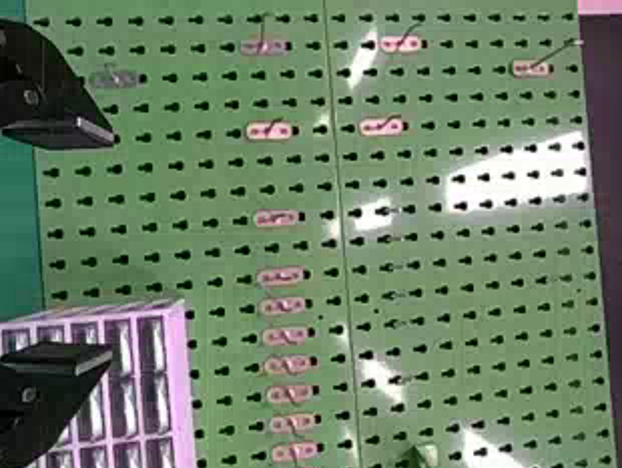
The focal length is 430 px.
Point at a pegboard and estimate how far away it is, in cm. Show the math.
Location: (440, 244)
Opposite edges: (43, 241), (596, 241)
Apparent size = 596 - 43 = 553 px
Physical size ≈ 98.8 cm
Depth = focal length * physical size / apparent size = 430 * 98.8 / 553 = 76.8 cm
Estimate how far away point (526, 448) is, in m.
0.790
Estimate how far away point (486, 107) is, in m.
0.796
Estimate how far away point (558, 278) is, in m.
0.811
